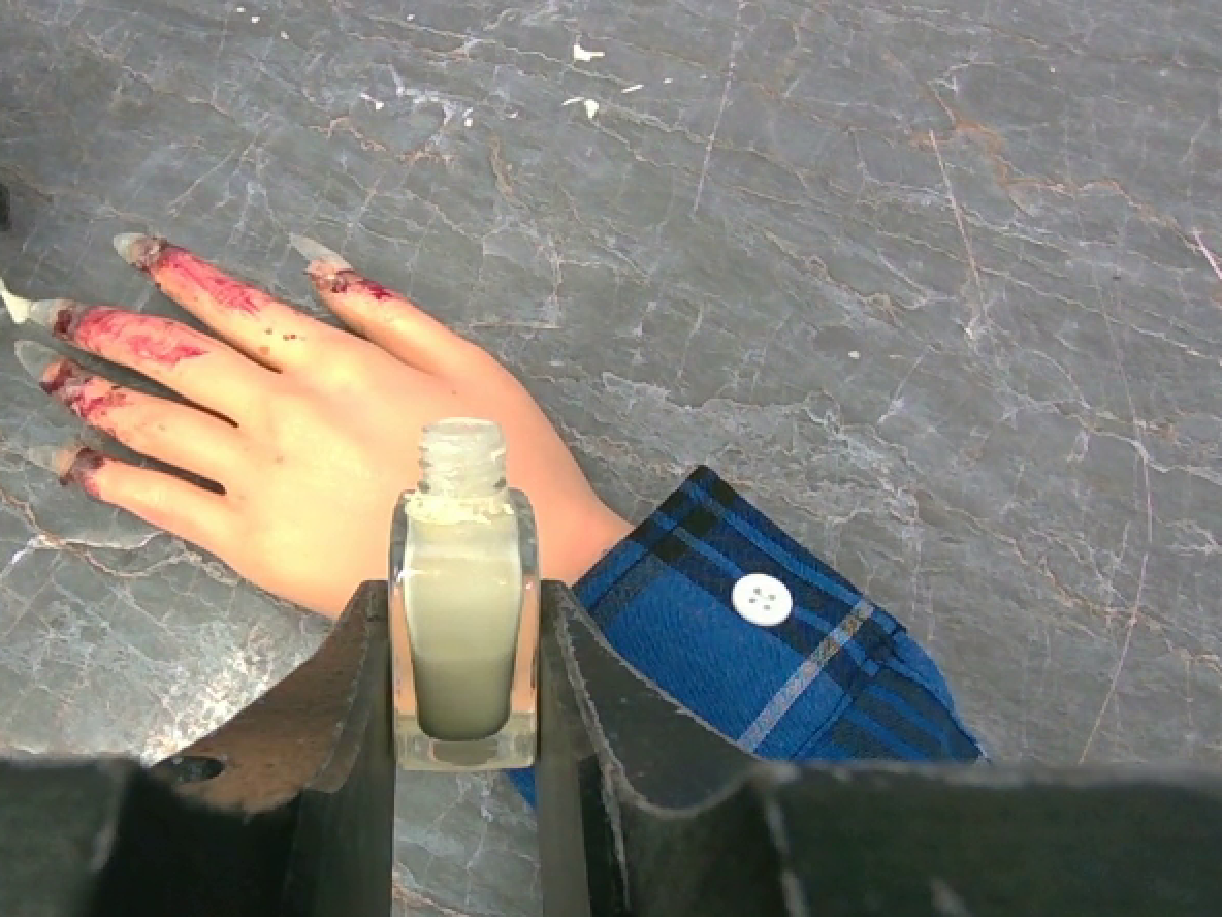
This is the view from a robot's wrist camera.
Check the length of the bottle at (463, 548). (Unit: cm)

Estimated 5.0 cm.

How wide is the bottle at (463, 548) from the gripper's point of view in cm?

Probably around 1.9 cm.

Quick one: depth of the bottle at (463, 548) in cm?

11.5 cm or so.

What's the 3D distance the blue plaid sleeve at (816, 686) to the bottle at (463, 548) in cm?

Roughly 9.9 cm.

